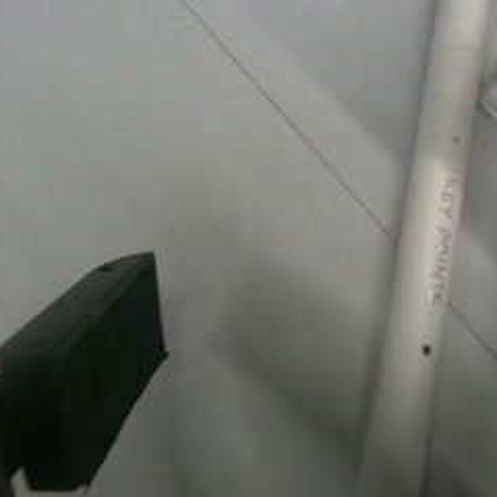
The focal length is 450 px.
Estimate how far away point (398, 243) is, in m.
0.110
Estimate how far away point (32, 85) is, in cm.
13.3
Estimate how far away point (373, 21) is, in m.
0.123
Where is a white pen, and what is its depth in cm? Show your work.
Pixel: (431, 257)
Endpoints: (400, 244), (453, 252)
Size in pixels = √((453 − 400)² + (252 − 244)²) = 54 px
Real size ≈ 1.3 cm
Distance = focal length × real size / size in pixels = 450 × 1.3 / 54 = 10.8 cm
